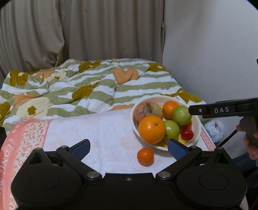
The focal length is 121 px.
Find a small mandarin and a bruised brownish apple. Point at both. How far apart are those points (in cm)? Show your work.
Small mandarin: at (145, 156), depth ≈ 23.7 cm
Bruised brownish apple: at (148, 111), depth ≈ 28.4 cm
Difference across the image ≈ 9.4 cm
Depth difference = 28.4 - 23.7 = 4.7 cm
Total distance = √(difference across the image² + depth difference²) = √(9.4² + 4.7²) = 10.5 cm
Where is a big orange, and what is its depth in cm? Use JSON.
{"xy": [152, 129], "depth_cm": 22.8}
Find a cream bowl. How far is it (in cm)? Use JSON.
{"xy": [197, 129], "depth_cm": 29.0}
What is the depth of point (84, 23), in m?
0.952
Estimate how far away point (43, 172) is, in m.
0.052
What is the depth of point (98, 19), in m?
0.951
